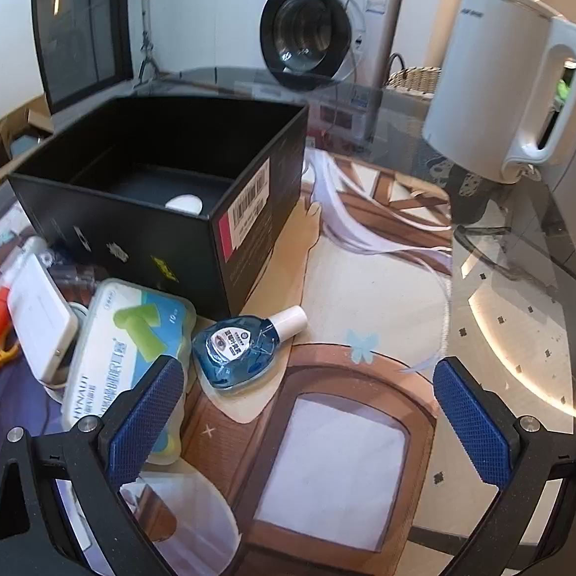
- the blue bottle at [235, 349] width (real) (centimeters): 2.7
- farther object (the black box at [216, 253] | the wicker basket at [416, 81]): wicker basket
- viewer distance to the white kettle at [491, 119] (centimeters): 24.9
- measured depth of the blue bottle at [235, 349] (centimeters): 12.9
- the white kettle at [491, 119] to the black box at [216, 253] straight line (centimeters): 30.9
